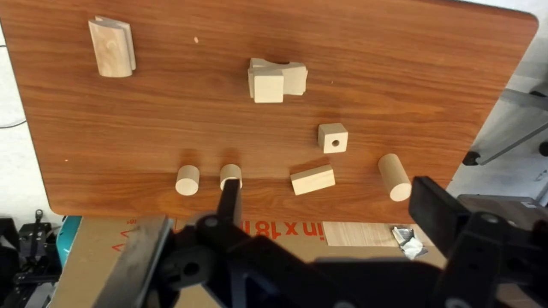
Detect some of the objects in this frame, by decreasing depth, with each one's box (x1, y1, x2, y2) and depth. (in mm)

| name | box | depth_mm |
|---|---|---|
| rectangular wooden block | [290, 165, 336, 195] | 454 |
| teal plastic object | [56, 216, 82, 267] | 444 |
| cardboard box | [50, 217, 445, 308] | 438 |
| wooden cylinder | [378, 154, 411, 201] | 429 |
| wooden cylinder | [220, 164, 243, 190] | 426 |
| wooden cylinder | [175, 165, 200, 195] | 406 |
| wooden cube with hole | [318, 123, 348, 154] | 399 |
| wooden cube | [249, 69, 284, 103] | 320 |
| curved wooden block | [89, 20, 132, 77] | 311 |

